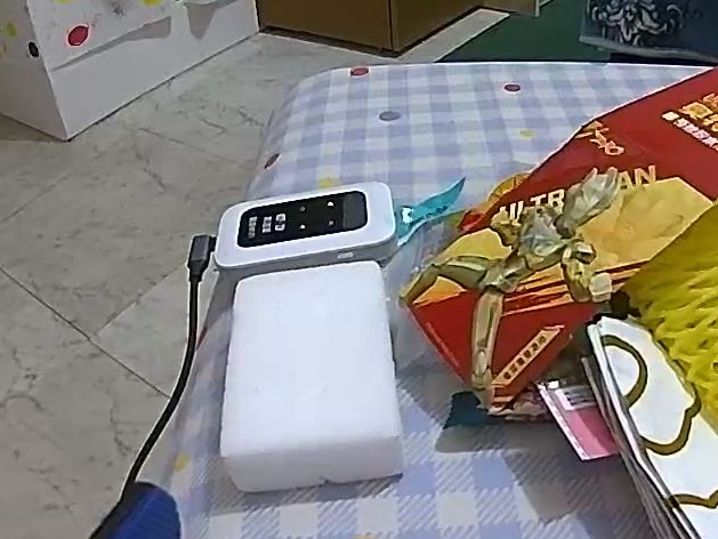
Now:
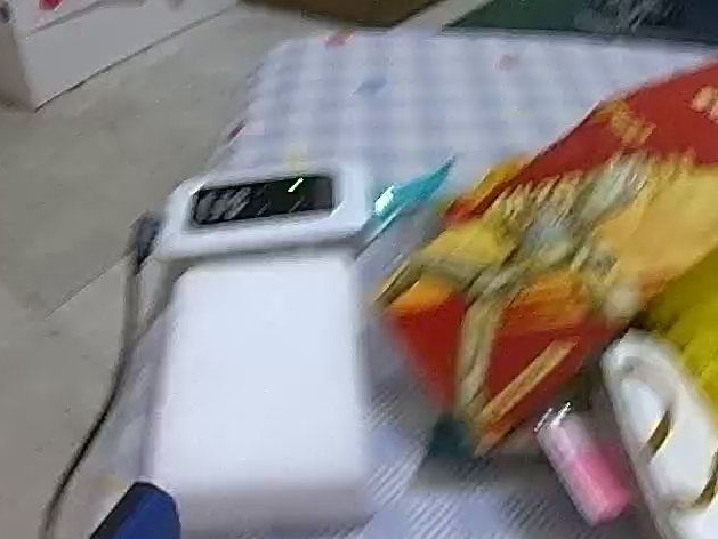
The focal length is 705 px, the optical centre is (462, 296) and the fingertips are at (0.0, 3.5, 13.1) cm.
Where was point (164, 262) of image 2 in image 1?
[223, 271]
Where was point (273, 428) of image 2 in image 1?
[322, 402]
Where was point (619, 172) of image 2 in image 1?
[598, 182]
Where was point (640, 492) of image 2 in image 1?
[625, 445]
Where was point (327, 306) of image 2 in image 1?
[363, 304]
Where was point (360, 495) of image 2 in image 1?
[395, 454]
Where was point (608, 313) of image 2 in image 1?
[590, 298]
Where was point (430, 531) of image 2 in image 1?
[453, 482]
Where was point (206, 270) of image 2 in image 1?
[259, 277]
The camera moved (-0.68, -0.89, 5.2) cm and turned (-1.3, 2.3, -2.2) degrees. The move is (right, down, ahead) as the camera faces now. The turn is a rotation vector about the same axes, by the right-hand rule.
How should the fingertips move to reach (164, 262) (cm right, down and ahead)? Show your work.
In image 1: (223, 271)
Lens distortion: too large to triangulate
Estimated depth ≈ 29.2 cm
Right of the camera ≈ -13.2 cm
Down from the camera ≈ -1.5 cm
Offset = (right, down, depth) - fingertips = (-13.2, -1.5, 29.2) - (0.0, 3.5, 13.1) = (-13.2, -5.0, 16.1) cm
Between the fingers? no
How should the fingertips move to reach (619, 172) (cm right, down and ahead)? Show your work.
In image 1: (598, 182)
Lens distortion: small
With the camera's turn undone = (598, 182) rotated by (1.3, -2.3, 2.2) degrees = (574, 171)
Parallax in x = 574 - 619 = -45 px
Pixels from centre = 574 - 462 = 112 px
Depth = (focal length · move right - pixels from centre · move ahead) / parallax = (705 · (-0.68) - 112 · 5.2) / (-45) = (-479.4 - 582.4) / (-45) = -1061.8 / (-45) = 23.6 cm
Right of the camera ≈ 5.4 cm
Down from the camera ≈ -4.3 cm
Offset = (right, down, depth) - fingertips = (5.4, -4.3, 23.6) - (0.0, 3.5, 13.1) = (5.4, -7.8, 10.5) cm
Between the fingers? no
